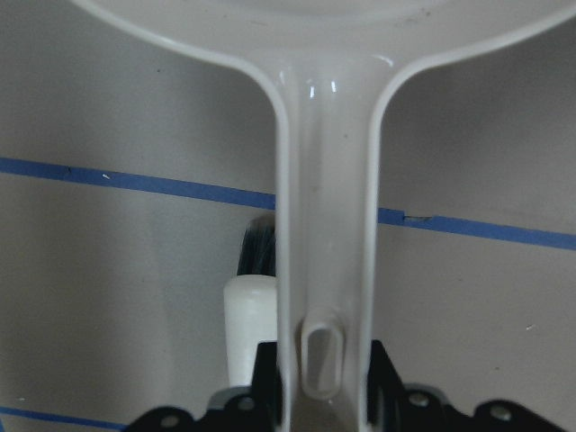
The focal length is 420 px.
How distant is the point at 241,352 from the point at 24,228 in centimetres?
15.8

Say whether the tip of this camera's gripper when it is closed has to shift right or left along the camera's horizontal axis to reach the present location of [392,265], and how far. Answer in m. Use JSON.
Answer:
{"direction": "right", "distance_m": 0.051}

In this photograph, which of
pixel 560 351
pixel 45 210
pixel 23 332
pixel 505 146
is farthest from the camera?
pixel 23 332

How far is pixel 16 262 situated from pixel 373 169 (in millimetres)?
238

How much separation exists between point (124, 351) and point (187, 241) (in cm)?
11.4

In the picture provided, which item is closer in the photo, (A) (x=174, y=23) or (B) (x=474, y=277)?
(A) (x=174, y=23)

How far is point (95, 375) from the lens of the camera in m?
0.322

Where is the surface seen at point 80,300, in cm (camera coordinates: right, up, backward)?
(-14.2, -5.6, -28.4)

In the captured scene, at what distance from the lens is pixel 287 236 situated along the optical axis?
0.462 feet

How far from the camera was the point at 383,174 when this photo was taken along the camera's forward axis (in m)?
0.226

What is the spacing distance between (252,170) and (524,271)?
174 mm

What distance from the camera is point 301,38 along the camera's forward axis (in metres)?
0.168

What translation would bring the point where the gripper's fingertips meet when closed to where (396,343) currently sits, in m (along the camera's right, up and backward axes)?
(0.061, -0.029, -0.126)

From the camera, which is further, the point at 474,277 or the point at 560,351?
the point at 560,351

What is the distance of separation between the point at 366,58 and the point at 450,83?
2.45 inches

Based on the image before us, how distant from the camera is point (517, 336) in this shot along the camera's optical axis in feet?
0.909

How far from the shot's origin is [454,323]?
0.275 m

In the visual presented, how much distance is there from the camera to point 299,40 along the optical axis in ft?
0.547

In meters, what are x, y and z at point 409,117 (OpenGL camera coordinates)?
(0.061, 0.050, -0.210)

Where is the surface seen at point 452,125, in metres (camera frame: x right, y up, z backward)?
(0.082, 0.046, -0.211)

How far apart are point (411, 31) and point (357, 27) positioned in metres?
0.022

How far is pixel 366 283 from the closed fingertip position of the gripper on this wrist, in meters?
0.050

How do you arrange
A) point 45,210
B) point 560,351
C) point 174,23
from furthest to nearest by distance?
point 560,351, point 45,210, point 174,23

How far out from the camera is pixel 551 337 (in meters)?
0.276

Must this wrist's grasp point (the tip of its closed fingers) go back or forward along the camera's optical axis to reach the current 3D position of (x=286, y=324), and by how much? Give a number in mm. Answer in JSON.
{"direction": "back", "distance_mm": 19}

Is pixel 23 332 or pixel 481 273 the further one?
pixel 23 332

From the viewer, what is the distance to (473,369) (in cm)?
29.5
